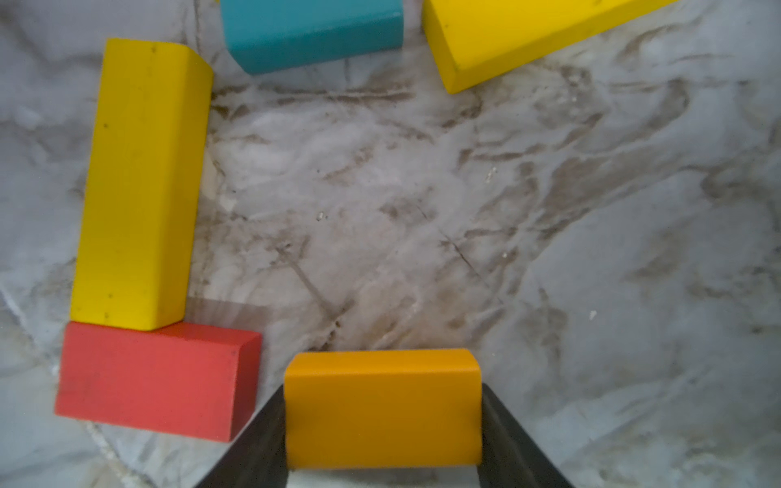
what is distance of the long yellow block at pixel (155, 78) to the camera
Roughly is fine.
Approx. 9 cm.
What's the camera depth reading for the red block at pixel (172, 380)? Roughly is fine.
Approx. 9 cm.
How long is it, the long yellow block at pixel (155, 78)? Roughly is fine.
Approx. 9 cm.
